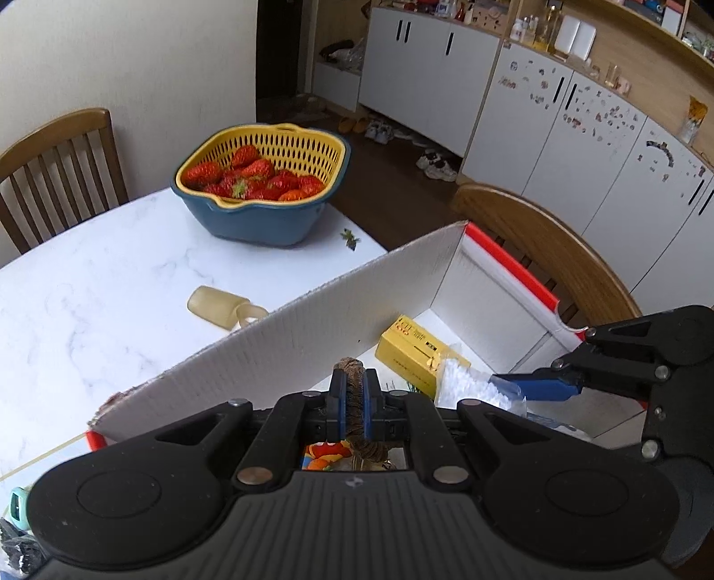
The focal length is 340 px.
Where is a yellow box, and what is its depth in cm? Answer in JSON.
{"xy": [407, 349], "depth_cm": 25.2}
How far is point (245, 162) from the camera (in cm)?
36.9
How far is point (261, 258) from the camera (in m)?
0.340
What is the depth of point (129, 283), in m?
0.296
